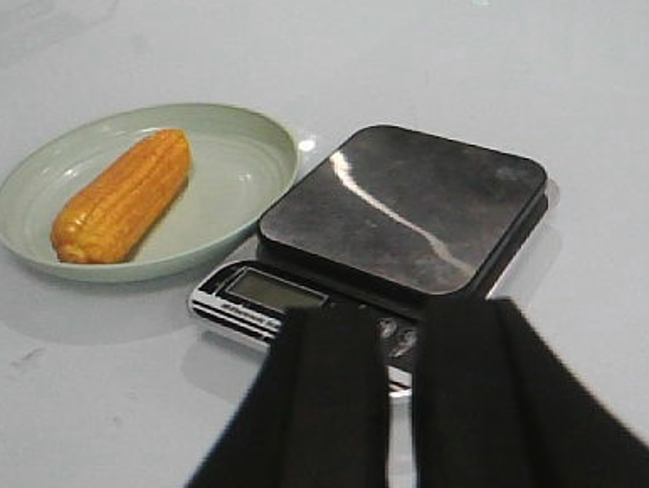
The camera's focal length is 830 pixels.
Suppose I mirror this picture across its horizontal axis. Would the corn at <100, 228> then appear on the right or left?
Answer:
left
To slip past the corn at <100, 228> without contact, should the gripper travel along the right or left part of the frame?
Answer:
right
